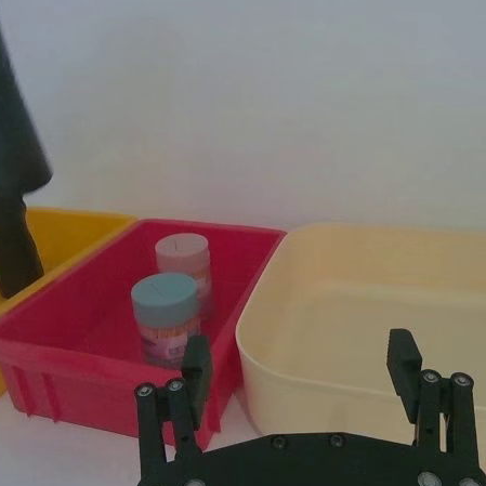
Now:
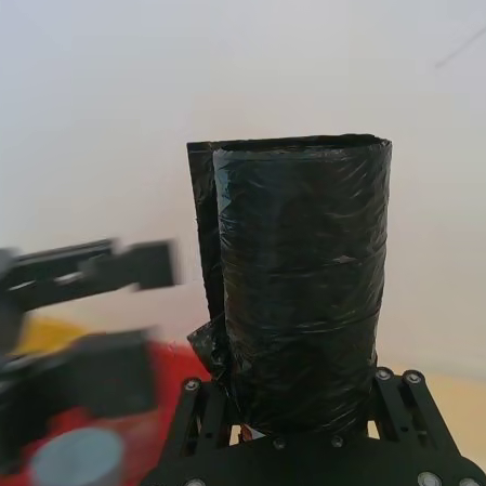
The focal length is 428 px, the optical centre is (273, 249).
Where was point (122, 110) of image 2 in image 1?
[101, 37]
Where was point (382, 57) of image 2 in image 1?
out of view
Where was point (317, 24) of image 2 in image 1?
out of view
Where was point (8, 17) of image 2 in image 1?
out of view
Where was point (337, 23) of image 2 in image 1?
out of view
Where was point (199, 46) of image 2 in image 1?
out of view
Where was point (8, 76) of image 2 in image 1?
out of view
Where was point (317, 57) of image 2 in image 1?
out of view
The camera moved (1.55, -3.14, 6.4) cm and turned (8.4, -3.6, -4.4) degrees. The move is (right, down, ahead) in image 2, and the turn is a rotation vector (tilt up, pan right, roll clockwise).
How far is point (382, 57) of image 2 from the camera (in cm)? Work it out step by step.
Match in image 1: out of view, so can't triangulate
Depth by eye ≈ 33.5 cm
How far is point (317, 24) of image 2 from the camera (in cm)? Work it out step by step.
Match in image 1: out of view, so can't triangulate
Depth by eye ≈ 34.4 cm
